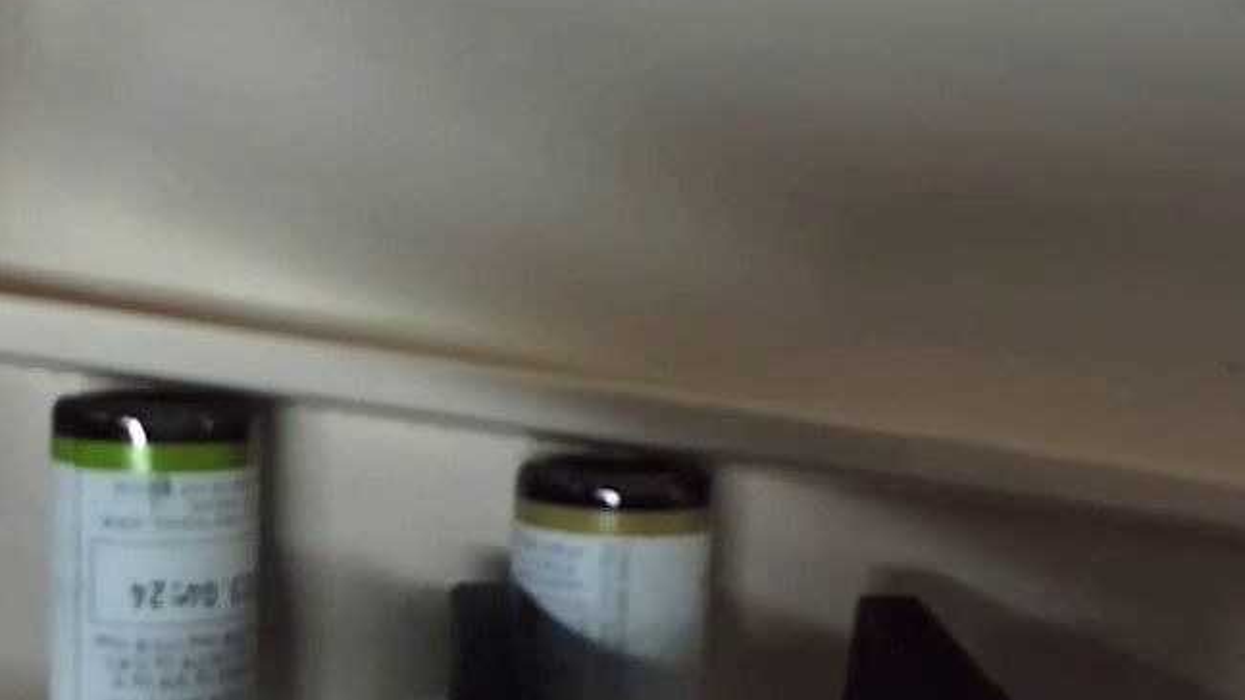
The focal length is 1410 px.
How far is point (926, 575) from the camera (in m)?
0.190
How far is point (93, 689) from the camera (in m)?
0.162
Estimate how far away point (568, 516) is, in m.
0.162
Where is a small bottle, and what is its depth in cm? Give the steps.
Pixel: (151, 656)
Edge pixels: (52, 623), (256, 623)
Size in the image = 256 − 52 = 204 px
True size ≈ 2.3 cm
Depth = focal length × true size ÷ size in the image = 1410 × 2.3 ÷ 204 = 15.9 cm
